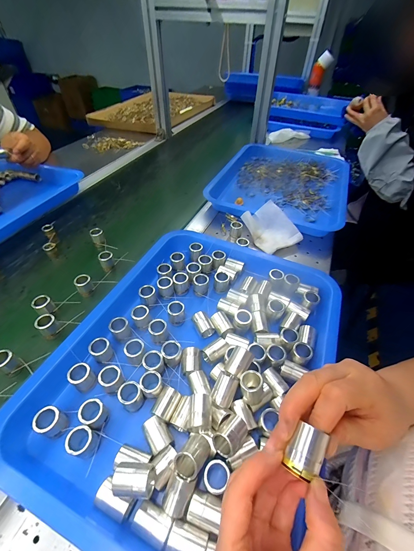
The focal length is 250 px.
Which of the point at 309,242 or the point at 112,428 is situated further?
the point at 309,242

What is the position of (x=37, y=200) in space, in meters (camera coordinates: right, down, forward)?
(-0.387, -0.173, 0.571)

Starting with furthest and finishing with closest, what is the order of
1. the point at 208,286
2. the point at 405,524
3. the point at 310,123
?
the point at 310,123, the point at 208,286, the point at 405,524

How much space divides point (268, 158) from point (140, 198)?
1.359ft

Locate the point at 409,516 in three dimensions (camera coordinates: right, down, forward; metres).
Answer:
(0.138, 0.164, 0.170)

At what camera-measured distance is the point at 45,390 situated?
0.267 meters

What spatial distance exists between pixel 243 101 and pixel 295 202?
1.000 meters

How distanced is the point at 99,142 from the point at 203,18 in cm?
46.1

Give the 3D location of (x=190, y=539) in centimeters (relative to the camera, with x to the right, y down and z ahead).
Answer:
(-1.3, 21.1, 19.9)

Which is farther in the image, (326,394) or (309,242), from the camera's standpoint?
(309,242)

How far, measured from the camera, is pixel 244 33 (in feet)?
4.204

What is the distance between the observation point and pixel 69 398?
274 millimetres

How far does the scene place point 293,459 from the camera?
0.162 m

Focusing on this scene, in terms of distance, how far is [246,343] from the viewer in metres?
0.317

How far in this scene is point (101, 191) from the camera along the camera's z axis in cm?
62.5

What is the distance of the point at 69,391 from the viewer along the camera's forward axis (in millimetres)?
276

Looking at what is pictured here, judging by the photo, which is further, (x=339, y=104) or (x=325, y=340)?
(x=339, y=104)

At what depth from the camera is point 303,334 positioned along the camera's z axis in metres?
0.328

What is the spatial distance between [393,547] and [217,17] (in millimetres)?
960

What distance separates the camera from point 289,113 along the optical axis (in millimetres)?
976

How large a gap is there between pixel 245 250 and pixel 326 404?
0.928 ft

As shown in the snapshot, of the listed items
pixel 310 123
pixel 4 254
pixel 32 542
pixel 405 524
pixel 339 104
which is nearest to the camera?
pixel 405 524

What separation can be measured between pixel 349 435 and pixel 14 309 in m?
0.443
